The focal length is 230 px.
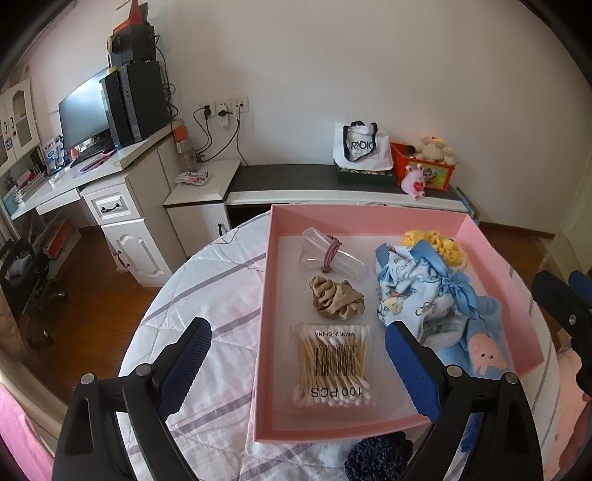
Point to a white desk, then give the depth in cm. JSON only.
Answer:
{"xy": [111, 178], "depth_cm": 84.7}

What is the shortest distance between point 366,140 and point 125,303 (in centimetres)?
193.2

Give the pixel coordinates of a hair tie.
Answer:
[329,252]

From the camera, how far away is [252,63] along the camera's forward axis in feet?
2.981

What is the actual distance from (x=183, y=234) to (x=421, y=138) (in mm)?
1540

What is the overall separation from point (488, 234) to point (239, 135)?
2.133 meters

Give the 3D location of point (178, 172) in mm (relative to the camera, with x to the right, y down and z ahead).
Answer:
(-698, -499, 1207)

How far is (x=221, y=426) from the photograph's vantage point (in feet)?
0.643

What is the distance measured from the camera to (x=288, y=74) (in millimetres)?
957

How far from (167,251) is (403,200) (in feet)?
4.420

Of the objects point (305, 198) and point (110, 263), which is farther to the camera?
point (110, 263)

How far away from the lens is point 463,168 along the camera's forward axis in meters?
1.209

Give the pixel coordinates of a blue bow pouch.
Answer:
(418, 292)

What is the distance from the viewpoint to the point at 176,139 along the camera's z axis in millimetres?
1105

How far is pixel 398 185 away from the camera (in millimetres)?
1217

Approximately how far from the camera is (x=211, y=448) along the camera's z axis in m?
0.177

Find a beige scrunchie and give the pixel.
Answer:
(336,298)

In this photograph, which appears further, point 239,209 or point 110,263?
point 110,263

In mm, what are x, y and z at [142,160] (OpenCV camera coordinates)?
(-753, -473, 904)

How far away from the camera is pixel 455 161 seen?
1186 millimetres

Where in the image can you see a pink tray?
(272, 259)
